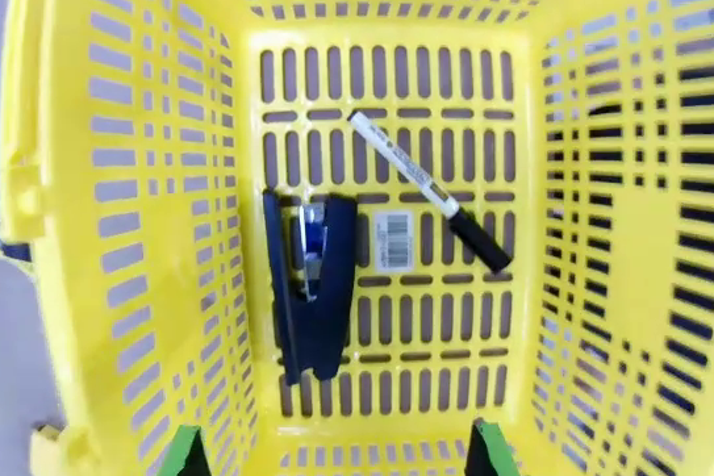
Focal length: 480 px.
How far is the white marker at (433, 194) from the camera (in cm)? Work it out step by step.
True size ≈ 13.3 cm
Endpoints: (353, 114), (505, 266)
Size in pixels = √((505 - 353)² + (266 - 114)²) = 215 px
Distance = focal length · true size / size in pixels = 480 · 13.3 / 215 = 29.7 cm
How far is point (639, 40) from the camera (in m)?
0.17
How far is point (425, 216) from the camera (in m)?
0.30
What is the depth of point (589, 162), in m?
0.23
